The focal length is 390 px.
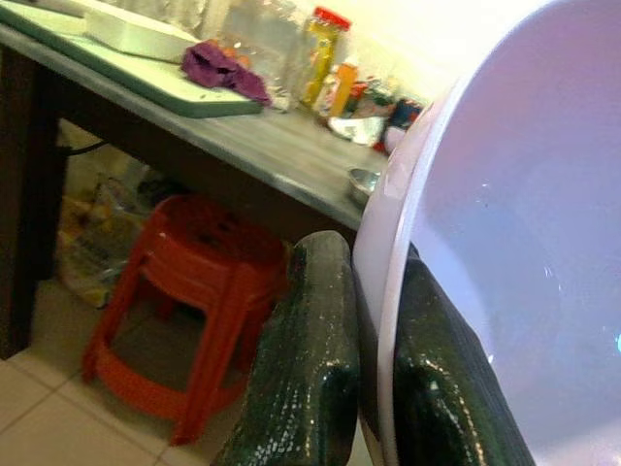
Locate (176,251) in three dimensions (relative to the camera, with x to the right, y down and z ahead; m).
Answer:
(-0.271, 0.053, 0.789)

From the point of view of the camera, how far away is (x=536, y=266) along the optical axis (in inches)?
5.49

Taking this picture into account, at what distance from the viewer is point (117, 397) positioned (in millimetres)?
932

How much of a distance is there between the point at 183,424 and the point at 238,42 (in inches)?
39.92

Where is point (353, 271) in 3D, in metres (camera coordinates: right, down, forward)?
(0.009, 0.009, 0.078)

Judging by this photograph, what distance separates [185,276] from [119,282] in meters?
0.183

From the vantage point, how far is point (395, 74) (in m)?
1.070

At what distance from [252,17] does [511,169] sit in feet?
3.669

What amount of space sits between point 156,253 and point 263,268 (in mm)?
224

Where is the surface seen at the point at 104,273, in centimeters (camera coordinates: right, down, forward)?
(-58.6, 13.7, 110.8)

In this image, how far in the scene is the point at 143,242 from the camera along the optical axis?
2.712ft

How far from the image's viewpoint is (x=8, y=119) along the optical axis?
65.2 cm

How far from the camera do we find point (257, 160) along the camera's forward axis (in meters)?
0.532

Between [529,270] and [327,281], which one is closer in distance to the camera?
[327,281]

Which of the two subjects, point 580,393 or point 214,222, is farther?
point 214,222

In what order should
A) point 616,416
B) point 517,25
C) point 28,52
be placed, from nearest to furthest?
point 517,25
point 616,416
point 28,52

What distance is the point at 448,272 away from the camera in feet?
0.417

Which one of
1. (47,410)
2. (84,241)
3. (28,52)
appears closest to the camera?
(28,52)

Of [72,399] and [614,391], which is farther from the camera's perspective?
[72,399]

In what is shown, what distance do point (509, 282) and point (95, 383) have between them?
1.063m

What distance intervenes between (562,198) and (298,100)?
969 millimetres

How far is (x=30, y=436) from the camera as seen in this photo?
81.1cm

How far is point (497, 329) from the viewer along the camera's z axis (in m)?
0.138
